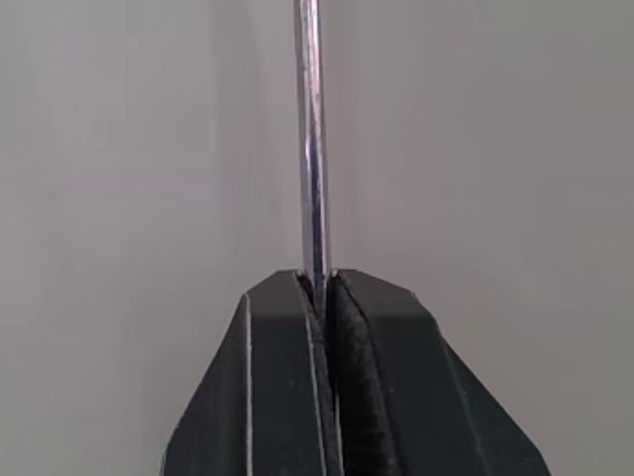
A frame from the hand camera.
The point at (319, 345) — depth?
~7.7 cm
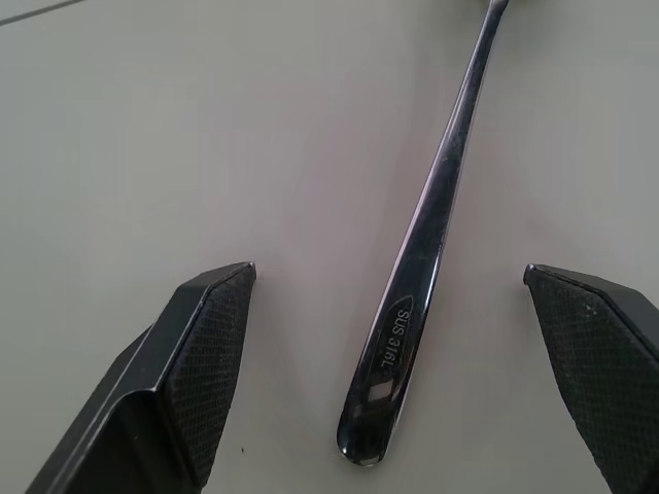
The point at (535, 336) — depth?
~9.4 cm
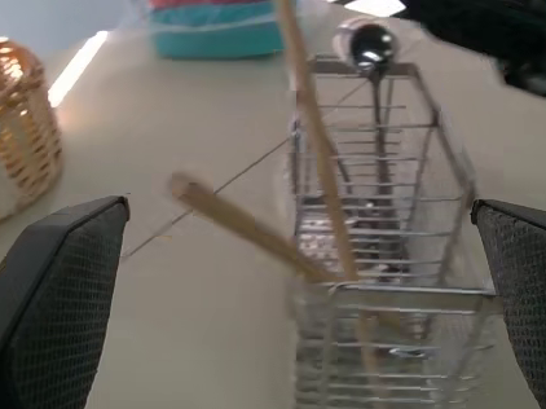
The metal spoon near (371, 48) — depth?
~33.1 cm
